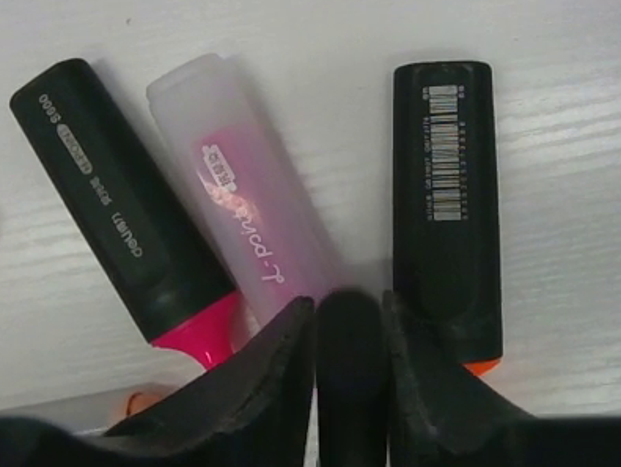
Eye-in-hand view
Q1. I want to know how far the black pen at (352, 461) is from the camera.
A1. 13.2 centimetres

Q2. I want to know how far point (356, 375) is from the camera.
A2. 12.8 centimetres

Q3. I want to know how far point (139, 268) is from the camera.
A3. 16.2 centimetres

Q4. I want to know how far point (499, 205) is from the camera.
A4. 15.8 centimetres

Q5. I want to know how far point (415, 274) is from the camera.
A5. 15.1 centimetres

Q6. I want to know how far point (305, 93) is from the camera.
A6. 16.3 centimetres

